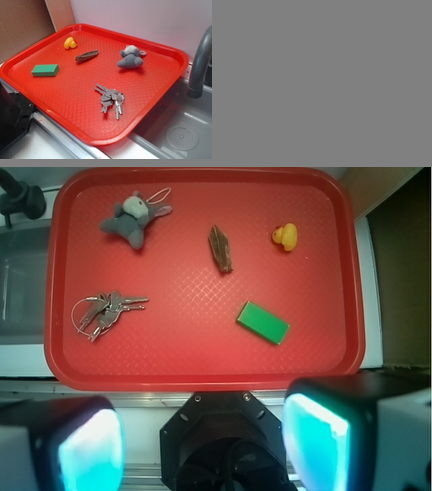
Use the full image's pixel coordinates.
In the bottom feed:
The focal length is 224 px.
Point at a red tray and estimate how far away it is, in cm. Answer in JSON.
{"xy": [203, 370], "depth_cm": 28.2}
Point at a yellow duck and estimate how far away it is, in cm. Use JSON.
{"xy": [285, 236], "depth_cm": 27.5}
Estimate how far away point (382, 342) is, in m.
0.296
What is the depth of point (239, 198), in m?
0.301
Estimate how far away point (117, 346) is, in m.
0.282
